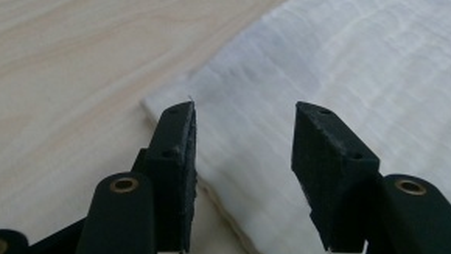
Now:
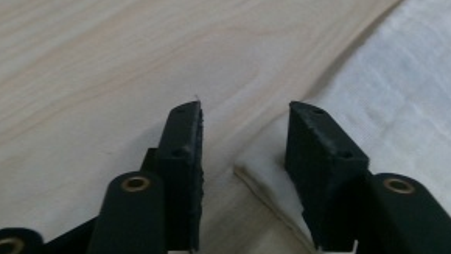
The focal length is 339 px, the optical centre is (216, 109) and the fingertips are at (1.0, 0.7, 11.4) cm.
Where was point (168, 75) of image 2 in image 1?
[102, 47]
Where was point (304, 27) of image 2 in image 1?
[212, 17]
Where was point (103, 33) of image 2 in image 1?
[55, 16]
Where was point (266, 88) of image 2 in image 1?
[175, 59]
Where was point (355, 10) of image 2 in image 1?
[255, 7]
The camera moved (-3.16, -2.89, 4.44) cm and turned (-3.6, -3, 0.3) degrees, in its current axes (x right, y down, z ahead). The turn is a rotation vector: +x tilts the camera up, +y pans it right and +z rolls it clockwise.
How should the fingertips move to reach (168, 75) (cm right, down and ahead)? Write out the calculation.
Match in image 1: (102, 47)
Lens distortion: small
With the camera's turn undone = (102, 47) rotated by (3.6, 3, -0.3) degrees = (120, 26)
Disparity in y = 26 - 75 = -49 px
Pixels from centre = 26 - 109 = -83 px
Depth = (focal length * move down - pixels from centre * move ahead) / disparity = (339 * (-2.89) - (-83) * 4.44) / (-49) = (-979.71 - (-368.52)) / (-49) = -611.19 / (-49) = 12.5 cm
Right of the camera = (x - centre x) * depth / focal length = (168 - 216) * 12.5 / 339 = -1.8 cm
Down from the camera = (y - centre y) * depth / focal length = (75 - 109) * 12.5 / 339 = -1.3 cm
Offset = (right, down, depth) - fingertips = (-1.8, -1.3, 12.5) - (1.0, 0.7, 11.4) = (-2.8, -2.0, 1.1) cm
Between the fingers? no
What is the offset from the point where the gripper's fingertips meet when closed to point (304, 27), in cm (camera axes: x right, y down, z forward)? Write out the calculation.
Match in image 1: (212, 17)
Lens distortion: small
With the camera's turn undone = (212, 17) rotated by (3.6, 3, -0.3) degrees = (229, -6)
Disparity in x = 229 - 304 = -75 px
Pixels from centre = 229 - 216 = 13 px
Depth = (focal length * move right - pixels from centre * move ahead) / disparity = (339 * (-3.16) - 13 * 4.44) / (-75) = (-1071.24 - 57.72) / (-75) = -1128.96 / (-75) = 15.1 cm
Right of the camera = (x - centre x) * depth / focal length = (304 - 216) * 15.1 / 339 = 3.9 cm
Down from the camera = (y - centre y) * depth / focal length = (27 - 109) * 15.1 / 339 = -3.7 cm
Offset = (right, down, depth) - fingertips = (3.9, -3.7, 15.1) - (1.0, 0.7, 11.4) = (2.9, -4.4, 3.7) cm
Between the fingers? no
